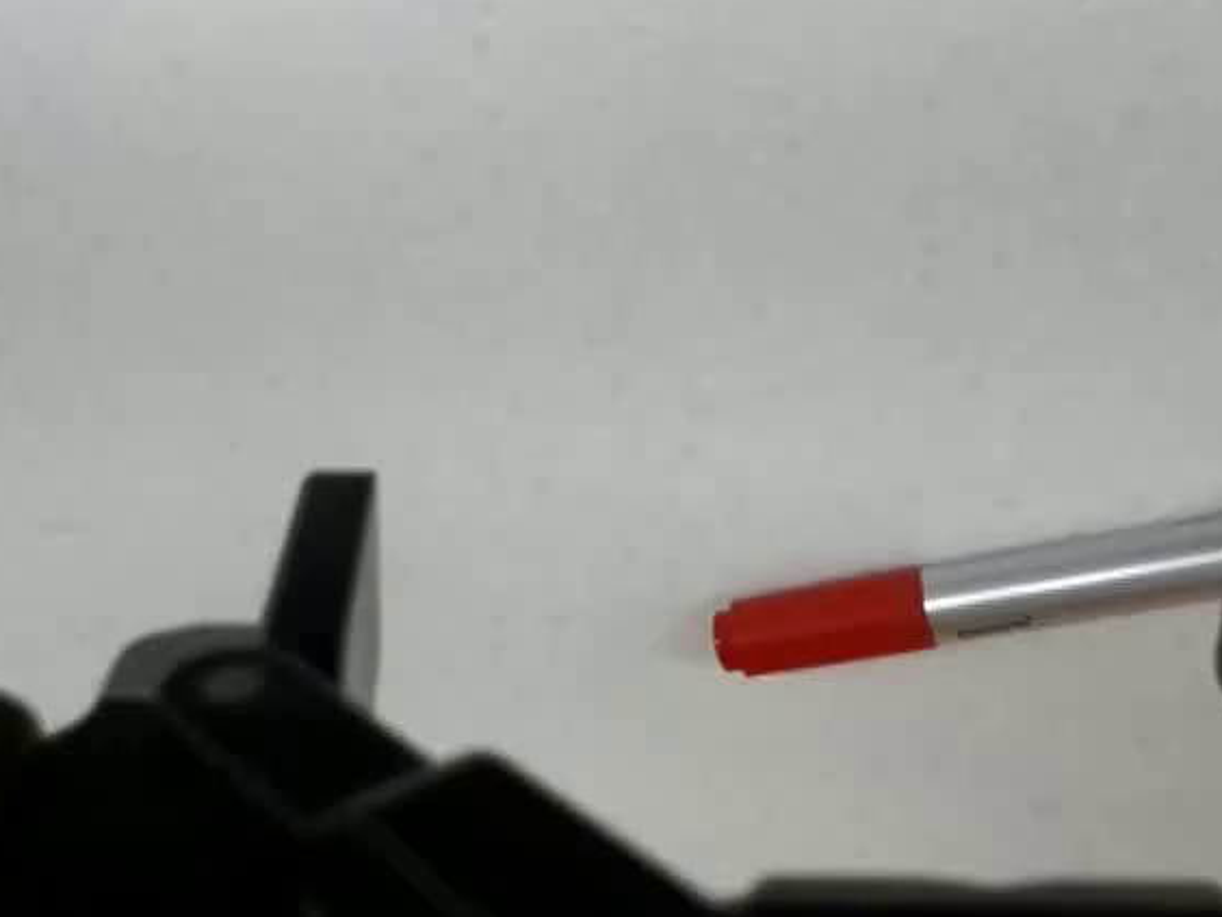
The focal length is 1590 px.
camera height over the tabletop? 31.6 centimeters.
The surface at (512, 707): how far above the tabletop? 0.0 centimeters.
